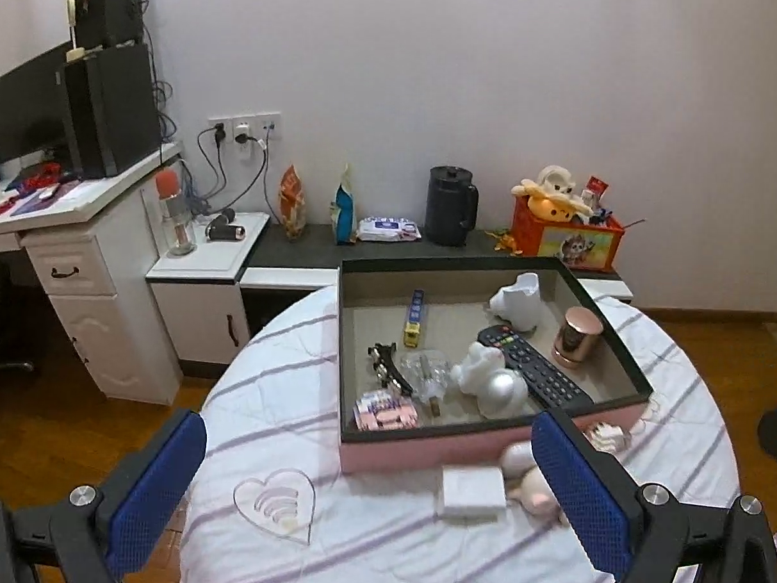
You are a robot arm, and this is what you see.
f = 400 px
<question>the depth at the orange toy crate?</question>
<answer>Approximately 41.4 in.</answer>
<question>Give me a length estimate for the black kettle.</question>
<answer>Around 9.8 in, longest side.</answer>
<question>Give your best guess for how wide the black kettle is.</question>
<answer>I'd put it at 6.1 in.</answer>
<question>Estimate depth: the toy bus.</question>
<answer>About 16.4 in.</answer>
<question>What's the z-distance of the pink-walled storage box at (407,456) from the camera?</question>
<answer>It's 11.1 in away.</answer>
<question>What's the distance to the rose-gold cup from the camera position?</question>
<answer>Approximately 14.2 in.</answer>
<question>Could you work out the distance between the white square box at (471,492) and the black remote at (532,366)?</question>
<answer>That's roughly 6.1 in.</answer>
